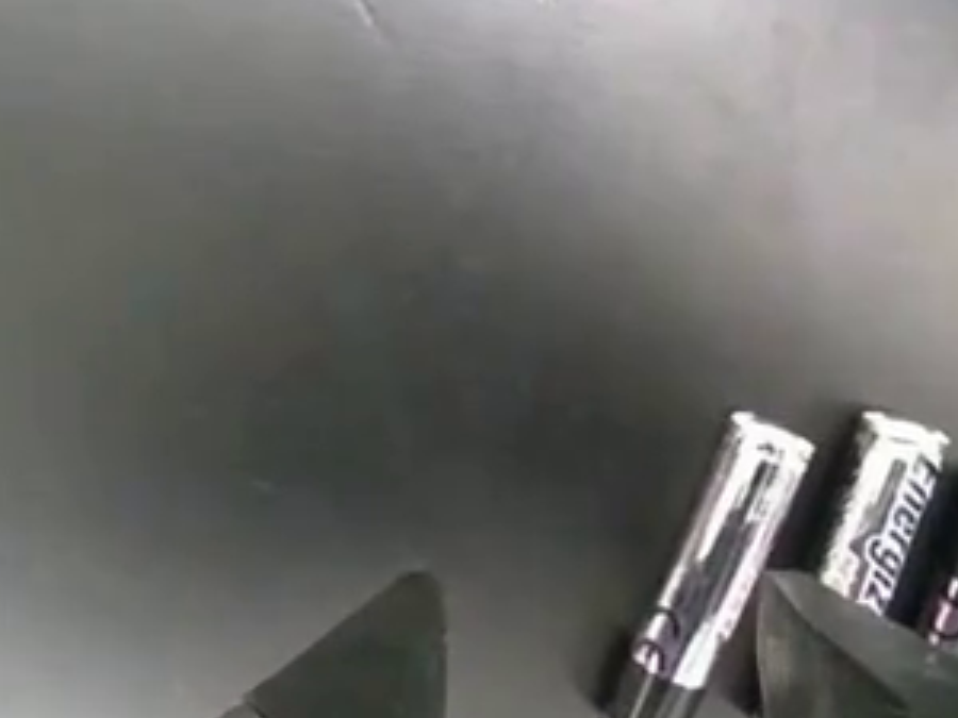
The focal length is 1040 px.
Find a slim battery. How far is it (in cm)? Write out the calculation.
Location: (764, 454)
Edge pixels: (668, 578), (741, 610)
Size in pixels = sqrt((741 - 668)^2 + (610 - 578)^2) = 80 px
True size: about 1.0 cm
Distance from the camera = focal length * true size / size in pixels = 1040 * 1.0 / 80 = 13.0 cm
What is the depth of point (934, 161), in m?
0.124
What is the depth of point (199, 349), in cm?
12.4
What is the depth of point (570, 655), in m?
0.136
